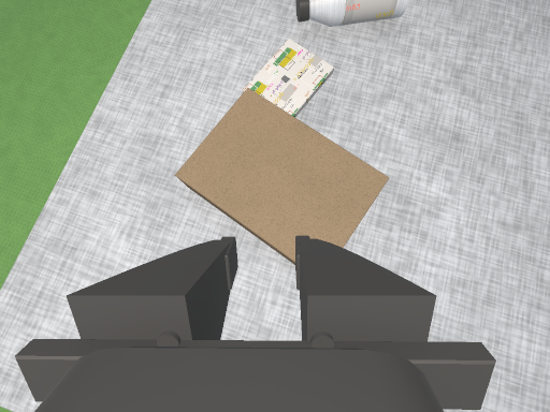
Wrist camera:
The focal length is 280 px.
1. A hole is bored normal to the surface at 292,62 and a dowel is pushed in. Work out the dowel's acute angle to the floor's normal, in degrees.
0
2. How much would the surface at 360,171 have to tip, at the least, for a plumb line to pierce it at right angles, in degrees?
0
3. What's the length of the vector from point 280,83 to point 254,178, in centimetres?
15
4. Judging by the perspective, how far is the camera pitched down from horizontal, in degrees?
77
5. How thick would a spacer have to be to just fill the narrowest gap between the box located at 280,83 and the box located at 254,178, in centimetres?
1
